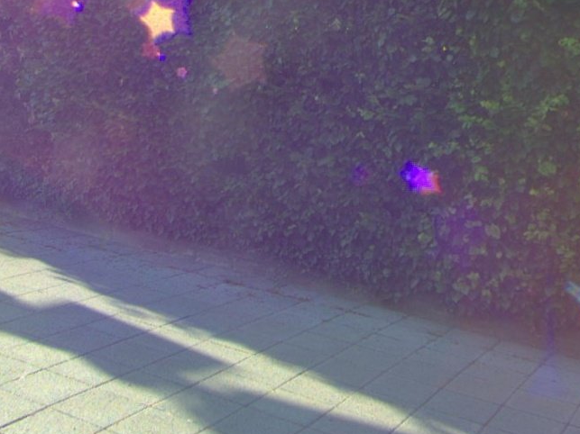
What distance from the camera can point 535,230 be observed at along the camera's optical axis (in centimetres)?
537

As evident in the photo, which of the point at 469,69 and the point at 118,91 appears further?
the point at 118,91

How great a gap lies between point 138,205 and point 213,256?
727 mm

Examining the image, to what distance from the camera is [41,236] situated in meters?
6.78

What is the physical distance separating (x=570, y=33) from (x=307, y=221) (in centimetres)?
206

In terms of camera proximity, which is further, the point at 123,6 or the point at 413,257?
the point at 123,6

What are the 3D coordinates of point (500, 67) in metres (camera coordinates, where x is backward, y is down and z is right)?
(-5.30, -0.86, 1.25)

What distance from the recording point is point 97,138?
22.0ft

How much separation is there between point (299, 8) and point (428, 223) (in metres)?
1.58

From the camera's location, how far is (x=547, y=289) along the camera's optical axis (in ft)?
17.7

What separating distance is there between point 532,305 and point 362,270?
1115 millimetres

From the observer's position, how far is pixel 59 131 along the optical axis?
6891 mm

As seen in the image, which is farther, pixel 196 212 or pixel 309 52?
pixel 196 212

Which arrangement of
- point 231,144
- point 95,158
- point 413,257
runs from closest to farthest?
1. point 413,257
2. point 231,144
3. point 95,158

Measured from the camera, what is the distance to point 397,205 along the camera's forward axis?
227 inches

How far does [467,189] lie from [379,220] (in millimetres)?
616

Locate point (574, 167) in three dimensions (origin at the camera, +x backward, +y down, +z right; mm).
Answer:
(-5245, -286, 1640)

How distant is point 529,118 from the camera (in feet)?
17.2

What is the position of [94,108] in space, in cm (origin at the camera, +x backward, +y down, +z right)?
(-664, -79, -148)

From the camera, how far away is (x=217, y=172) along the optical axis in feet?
21.4

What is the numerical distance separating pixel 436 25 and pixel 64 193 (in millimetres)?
3286

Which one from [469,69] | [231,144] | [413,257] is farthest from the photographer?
[231,144]

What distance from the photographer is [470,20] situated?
17.4 feet
